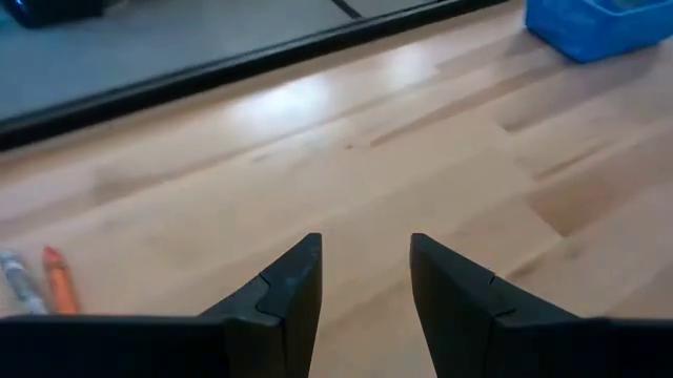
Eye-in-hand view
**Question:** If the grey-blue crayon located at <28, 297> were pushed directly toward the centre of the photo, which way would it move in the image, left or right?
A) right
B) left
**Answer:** A

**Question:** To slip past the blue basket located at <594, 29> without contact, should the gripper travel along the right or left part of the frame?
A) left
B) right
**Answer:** A

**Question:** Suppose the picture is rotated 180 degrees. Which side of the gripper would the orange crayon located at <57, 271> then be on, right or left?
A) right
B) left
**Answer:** A

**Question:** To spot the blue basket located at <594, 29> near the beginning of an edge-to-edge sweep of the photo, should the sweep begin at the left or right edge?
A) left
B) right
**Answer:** B

